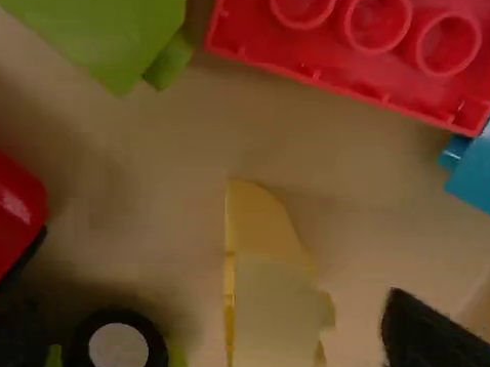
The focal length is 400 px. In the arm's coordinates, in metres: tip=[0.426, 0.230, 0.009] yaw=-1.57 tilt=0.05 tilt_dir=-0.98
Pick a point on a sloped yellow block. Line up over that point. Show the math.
Sloped yellow block: pixel (271, 330)
Going straight down, the gripper lands at: (210, 248)
Gap right in the image ≈ 0.013 m
Gap up in the image ≈ -0.001 m
Image right, in the arm's axes = (cos(yaw), sin(yaw)) = (cos(-1.57), sin(-1.57)) = (0.001, -1.000)
Image up, in the arm's axes = (-sin(yaw), cos(yaw)) = (1.000, 0.001)
Move = gap right × image right + gap up × image up = 0.013 × (0.001, -1.000) + (-0.001) × (1.000, 0.001) = (-0.001, -0.013) m
Goal = tip + move = (0.426, 0.230) + (-0.001, -0.013) = (0.425, 0.217) m
Length of the move = √((-0.001)² + (-0.013)²) = 0.013 m
Lined up to begin with (within 0.02 m)? 0.013 < 0.02, so yes
